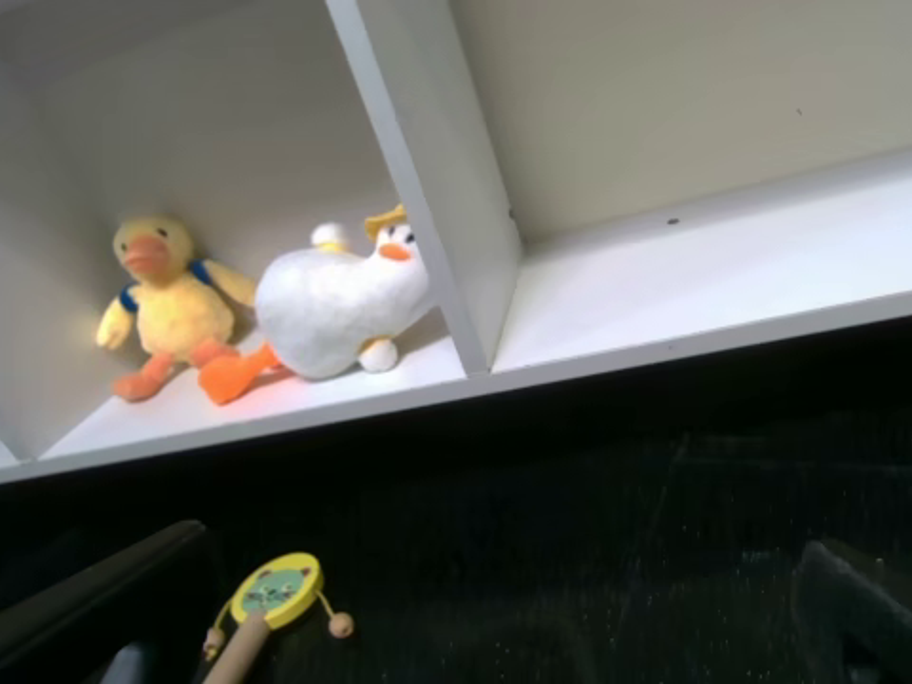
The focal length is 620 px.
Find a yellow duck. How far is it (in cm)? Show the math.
Position in the image: (171, 301)
Edges: (162, 387), (190, 235)
Apparent span = √((190 − 162)² + (387 − 235)²) = 155 px
Actual span ≈ 11.4 cm
Depth = focal length × actual span / apparent span = 620 × 11.4 / 155 = 45.6 cm
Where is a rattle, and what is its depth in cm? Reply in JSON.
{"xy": [274, 597], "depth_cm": 32.9}
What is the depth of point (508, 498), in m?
0.366
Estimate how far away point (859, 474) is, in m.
0.306
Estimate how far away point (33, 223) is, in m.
0.428
